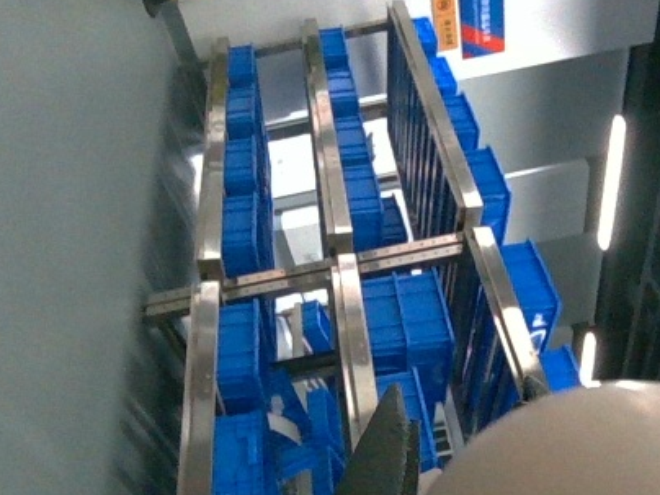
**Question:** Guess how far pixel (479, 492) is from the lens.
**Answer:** About 7.8 cm

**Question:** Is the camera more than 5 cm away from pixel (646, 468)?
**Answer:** Yes

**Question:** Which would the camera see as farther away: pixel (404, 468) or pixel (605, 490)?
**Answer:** Pixel (404, 468)

